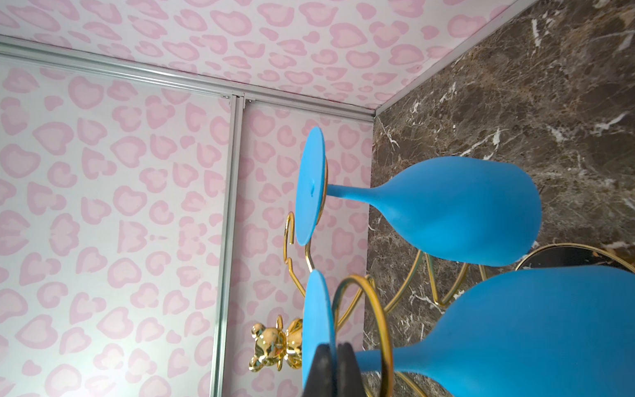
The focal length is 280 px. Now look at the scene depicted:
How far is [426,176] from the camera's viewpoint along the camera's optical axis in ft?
0.650

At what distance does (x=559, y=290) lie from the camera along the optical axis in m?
0.123

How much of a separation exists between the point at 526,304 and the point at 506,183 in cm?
10.3

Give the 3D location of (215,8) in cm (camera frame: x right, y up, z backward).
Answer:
(-17.9, 31.4, -50.1)

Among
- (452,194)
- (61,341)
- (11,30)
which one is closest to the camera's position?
(452,194)

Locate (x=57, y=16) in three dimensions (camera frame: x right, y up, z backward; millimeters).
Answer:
(-506, 333, -571)

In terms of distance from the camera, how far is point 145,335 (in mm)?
720

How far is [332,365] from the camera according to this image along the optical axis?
79 mm

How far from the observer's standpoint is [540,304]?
119 millimetres

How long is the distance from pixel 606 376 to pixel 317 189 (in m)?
0.151

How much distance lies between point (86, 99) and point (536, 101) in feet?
3.022

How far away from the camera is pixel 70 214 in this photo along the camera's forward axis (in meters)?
0.693

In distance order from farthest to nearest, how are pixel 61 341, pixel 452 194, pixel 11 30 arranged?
pixel 61 341 → pixel 11 30 → pixel 452 194

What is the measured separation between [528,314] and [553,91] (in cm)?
32.9

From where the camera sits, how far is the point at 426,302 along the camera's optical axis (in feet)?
1.716

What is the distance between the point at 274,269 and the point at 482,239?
26.57 inches

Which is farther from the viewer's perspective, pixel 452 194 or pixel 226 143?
pixel 226 143

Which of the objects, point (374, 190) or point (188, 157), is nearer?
point (374, 190)

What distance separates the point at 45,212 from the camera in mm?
683

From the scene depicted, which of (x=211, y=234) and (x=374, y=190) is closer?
(x=374, y=190)

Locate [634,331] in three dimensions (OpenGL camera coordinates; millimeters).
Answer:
(135, -53, -109)

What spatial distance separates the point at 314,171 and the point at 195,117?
68.7 cm

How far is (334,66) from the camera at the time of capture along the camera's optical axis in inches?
25.03
